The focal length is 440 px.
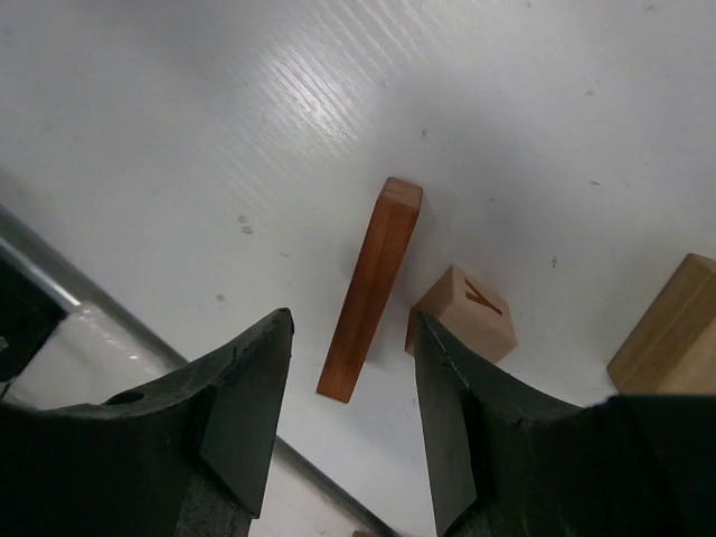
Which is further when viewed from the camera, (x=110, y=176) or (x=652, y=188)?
(x=110, y=176)

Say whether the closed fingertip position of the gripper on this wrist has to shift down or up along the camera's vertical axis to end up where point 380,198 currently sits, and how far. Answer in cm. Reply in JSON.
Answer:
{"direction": "up", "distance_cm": 4.1}

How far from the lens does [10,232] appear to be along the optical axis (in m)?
0.209

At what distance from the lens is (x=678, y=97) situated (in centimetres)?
14.1

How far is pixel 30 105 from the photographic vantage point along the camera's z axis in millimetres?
181

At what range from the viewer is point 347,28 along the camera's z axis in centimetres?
14.9

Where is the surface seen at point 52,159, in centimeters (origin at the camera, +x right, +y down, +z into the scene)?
(-13.7, -4.7, 19.0)

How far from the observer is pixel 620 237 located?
16.4 centimetres

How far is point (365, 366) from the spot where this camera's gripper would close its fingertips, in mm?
66

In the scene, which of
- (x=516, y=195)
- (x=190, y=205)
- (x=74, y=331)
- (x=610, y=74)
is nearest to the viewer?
(x=610, y=74)

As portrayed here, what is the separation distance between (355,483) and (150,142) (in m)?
0.202

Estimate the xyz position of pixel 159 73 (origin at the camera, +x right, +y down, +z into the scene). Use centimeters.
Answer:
(-7.9, -7.3, 16.6)

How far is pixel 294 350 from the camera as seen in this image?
21.2cm

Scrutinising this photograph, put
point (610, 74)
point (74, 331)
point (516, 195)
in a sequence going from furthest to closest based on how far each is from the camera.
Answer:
point (74, 331), point (516, 195), point (610, 74)

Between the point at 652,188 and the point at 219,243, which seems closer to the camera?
the point at 652,188

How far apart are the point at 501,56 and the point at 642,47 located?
4.3 cm

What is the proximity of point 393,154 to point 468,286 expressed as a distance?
0.189ft

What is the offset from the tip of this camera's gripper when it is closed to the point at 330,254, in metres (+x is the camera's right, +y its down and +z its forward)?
(-0.010, -0.023, 0.037)

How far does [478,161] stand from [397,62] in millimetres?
45

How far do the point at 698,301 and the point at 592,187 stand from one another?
0.053 meters

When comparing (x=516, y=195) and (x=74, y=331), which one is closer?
(x=516, y=195)

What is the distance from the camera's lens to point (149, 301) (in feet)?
0.702

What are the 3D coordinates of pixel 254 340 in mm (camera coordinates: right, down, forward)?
(-29, 19, 112)

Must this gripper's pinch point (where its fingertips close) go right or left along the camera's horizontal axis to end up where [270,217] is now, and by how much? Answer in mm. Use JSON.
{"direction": "left", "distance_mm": 35}

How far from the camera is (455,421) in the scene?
7.7 cm

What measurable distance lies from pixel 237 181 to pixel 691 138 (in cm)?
16.6

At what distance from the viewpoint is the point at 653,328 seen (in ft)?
0.549
